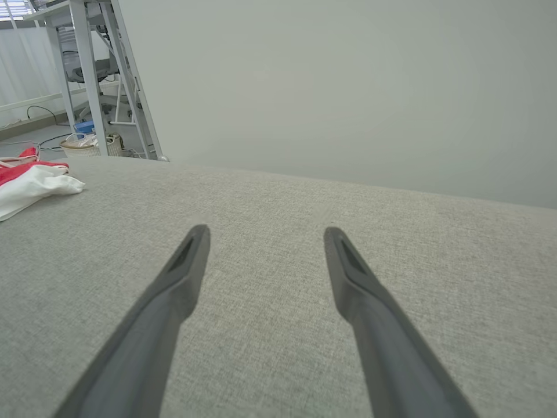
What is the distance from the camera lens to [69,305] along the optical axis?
0.571ft

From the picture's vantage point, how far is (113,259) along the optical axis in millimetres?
211

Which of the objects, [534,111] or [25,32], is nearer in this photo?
[534,111]

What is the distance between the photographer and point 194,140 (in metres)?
0.701

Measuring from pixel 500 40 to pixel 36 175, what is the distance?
22.45 inches

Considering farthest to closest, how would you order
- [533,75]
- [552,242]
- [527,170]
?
1. [527,170]
2. [533,75]
3. [552,242]

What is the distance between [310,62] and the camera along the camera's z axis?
47.8 centimetres

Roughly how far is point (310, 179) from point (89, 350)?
0.881 ft

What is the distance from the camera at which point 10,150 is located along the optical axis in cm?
193.5

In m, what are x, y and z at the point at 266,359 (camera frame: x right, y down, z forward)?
(-0.006, 0.075, 0.140)

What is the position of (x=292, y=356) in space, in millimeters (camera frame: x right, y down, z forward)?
(7, 73, 140)

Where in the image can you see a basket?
(89, 144)

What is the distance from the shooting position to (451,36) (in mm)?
376

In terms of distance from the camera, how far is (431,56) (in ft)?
1.303

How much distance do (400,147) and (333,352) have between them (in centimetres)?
41.4

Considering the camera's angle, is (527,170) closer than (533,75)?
No

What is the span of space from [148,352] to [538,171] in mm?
524

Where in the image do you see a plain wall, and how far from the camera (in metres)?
(379, 86), 0.448 metres

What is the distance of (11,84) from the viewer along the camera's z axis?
2.238 metres
